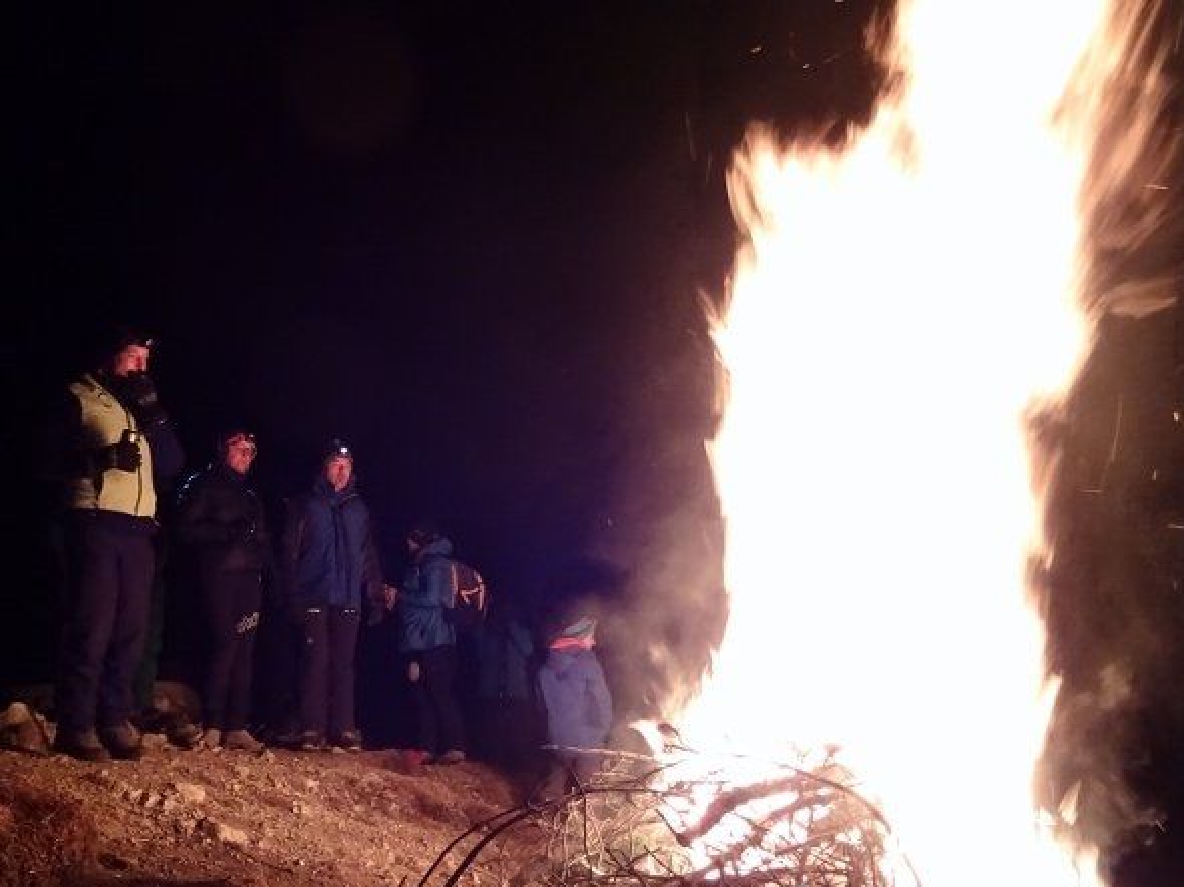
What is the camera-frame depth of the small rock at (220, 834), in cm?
505.9
